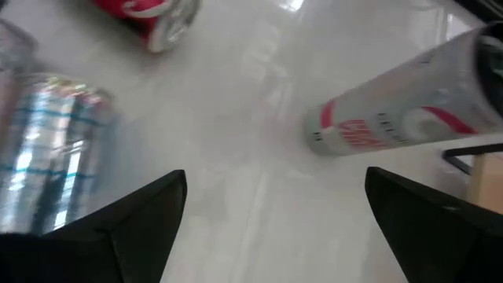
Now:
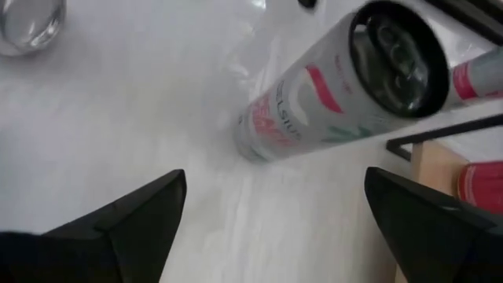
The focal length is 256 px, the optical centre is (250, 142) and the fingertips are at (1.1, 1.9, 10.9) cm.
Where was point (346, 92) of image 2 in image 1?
[472, 109]
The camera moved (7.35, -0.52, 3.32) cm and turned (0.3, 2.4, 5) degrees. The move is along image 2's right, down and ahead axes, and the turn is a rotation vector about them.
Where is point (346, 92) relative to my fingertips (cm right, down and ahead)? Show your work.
Match in image 1: (472, 109)
Lens distortion: small
Without the rotation = (472, 109) rotated by (-0.3, -2.4, -5) degrees = (450, 93)
Parallax in x = 450 - 346 = 104 px
Pixels from centre = 450 - 250 = 200 px
Depth = (focal length * move right - pixels from centre * move ahead) / parallax = (256 * 7.35 - 200 * 3.32) / 104 = (1881.6 - 664) / 104 = 1217.6 / 104 = 11.7 cm
Right of the camera = (x - centre x) * depth / focal length = (346 - 250) * 11.7 / 256 = 4.4 cm
Down from the camera = (y - centre y) * depth / focal length = (92 - 142) * 11.7 / 256 = -2.3 cm
Offset = (right, down, depth) - fingertips = (4.4, -2.3, 11.7) - (1.1, 1.9, 10.9) = (3.3, -4.2, 0.8) cm
Between the fingers? no
